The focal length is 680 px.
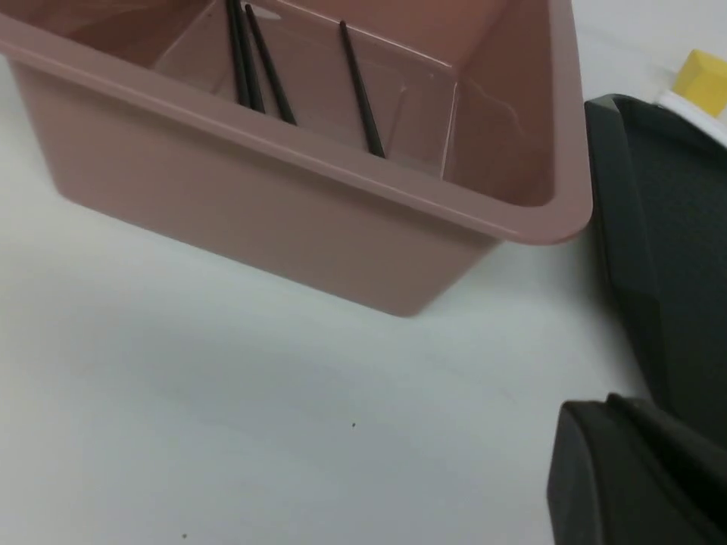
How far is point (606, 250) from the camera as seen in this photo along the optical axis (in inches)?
13.34

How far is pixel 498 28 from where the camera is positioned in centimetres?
43.8

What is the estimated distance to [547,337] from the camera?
32.5 cm

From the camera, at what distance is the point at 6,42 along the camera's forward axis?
0.663ft

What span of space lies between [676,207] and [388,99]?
19.6cm

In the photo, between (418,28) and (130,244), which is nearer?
(130,244)

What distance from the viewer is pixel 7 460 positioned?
0.207m

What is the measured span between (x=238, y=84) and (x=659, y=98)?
31.6cm

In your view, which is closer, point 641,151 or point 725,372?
point 725,372

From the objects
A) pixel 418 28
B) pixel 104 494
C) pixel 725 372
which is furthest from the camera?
pixel 418 28

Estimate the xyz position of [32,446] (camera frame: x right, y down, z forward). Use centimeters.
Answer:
(-10.4, 5.5, 21.2)

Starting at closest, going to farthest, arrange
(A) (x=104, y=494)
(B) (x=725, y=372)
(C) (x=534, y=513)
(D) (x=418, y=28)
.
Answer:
1. (A) (x=104, y=494)
2. (C) (x=534, y=513)
3. (B) (x=725, y=372)
4. (D) (x=418, y=28)

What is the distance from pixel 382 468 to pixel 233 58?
266 millimetres

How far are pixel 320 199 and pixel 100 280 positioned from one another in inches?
3.77

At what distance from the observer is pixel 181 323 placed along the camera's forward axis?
0.263m

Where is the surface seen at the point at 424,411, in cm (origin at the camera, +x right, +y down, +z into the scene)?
(2.4, 5.5, 27.2)

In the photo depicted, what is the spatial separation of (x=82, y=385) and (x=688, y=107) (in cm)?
46.4

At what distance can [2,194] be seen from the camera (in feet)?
0.917

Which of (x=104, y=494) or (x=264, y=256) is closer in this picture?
(x=104, y=494)

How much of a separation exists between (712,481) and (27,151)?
0.976ft

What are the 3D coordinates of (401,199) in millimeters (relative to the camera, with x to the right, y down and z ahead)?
(12, -23, 217)

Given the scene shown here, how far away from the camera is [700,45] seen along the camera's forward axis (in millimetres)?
629

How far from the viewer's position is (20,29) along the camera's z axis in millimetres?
208
